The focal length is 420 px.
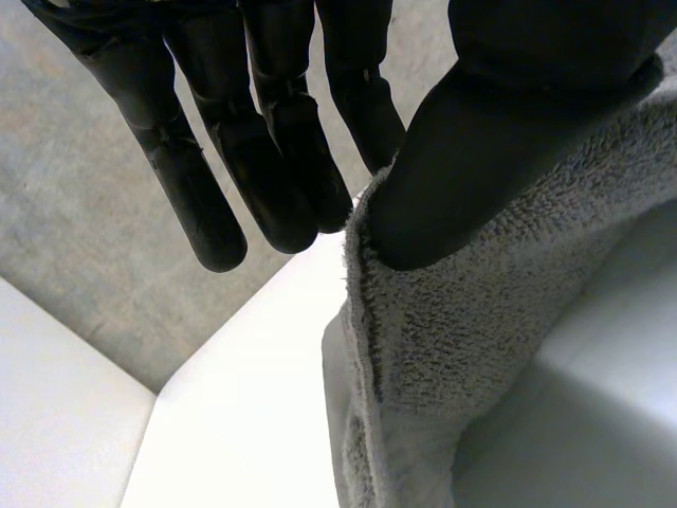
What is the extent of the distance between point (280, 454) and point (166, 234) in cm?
44.3

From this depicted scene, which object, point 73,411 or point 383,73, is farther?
point 383,73

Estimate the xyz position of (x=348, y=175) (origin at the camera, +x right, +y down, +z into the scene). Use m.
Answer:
(0.015, -0.138, 0.697)

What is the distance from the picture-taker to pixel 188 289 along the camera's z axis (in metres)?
0.666

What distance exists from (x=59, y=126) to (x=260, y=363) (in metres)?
0.449

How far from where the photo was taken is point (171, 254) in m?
0.650

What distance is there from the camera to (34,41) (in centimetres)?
55.6

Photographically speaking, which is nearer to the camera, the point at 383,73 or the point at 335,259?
the point at 335,259

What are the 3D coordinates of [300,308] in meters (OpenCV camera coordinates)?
(-0.045, 0.060, 0.491)

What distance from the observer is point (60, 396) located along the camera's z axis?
50.9 cm

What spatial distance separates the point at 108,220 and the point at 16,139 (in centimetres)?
15.7

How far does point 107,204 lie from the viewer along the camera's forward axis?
61.4 cm

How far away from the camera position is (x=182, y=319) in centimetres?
67.1

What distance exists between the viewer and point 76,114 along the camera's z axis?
0.583m

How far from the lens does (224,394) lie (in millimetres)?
464

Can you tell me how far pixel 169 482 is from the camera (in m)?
0.402

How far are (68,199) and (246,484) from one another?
0.505 meters

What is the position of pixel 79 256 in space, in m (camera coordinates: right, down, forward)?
(-0.389, -0.001, 0.618)

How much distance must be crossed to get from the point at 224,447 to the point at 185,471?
0.187ft

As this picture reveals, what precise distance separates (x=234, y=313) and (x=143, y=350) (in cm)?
15.4

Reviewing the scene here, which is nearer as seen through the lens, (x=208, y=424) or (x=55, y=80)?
(x=208, y=424)
